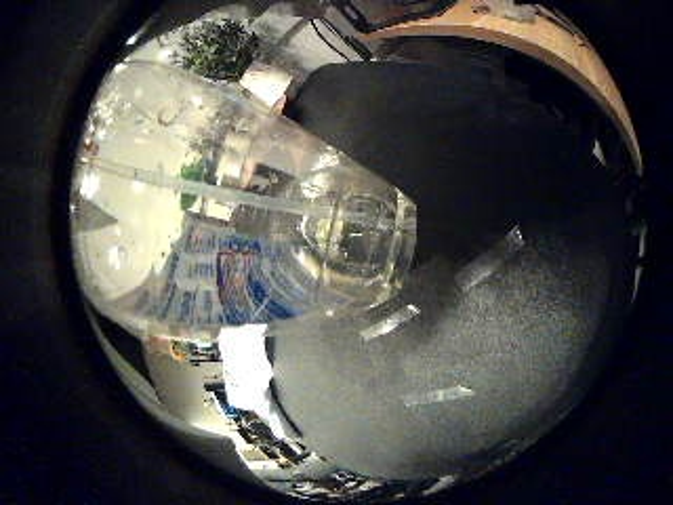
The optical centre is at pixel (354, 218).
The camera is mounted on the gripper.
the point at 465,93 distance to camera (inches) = 3.4
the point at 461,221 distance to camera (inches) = 3.1
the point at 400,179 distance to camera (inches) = 4.3
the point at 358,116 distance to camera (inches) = 6.2
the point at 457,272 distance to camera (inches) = 2.9
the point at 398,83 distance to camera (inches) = 5.2
